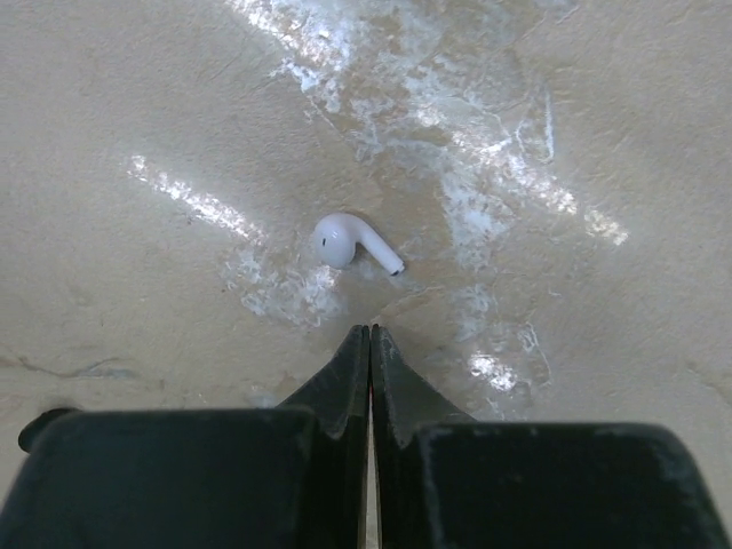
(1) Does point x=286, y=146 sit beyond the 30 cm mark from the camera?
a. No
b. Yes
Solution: a
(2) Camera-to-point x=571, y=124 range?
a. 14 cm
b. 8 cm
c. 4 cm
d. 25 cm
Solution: a
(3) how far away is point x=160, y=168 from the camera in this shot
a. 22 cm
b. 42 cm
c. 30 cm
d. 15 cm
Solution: d
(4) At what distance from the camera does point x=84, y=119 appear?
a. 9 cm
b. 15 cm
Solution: b
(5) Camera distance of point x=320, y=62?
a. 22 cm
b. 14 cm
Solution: b
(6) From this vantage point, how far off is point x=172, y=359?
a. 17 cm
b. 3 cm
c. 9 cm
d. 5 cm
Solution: a
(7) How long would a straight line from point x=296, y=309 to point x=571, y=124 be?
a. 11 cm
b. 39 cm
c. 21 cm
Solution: a
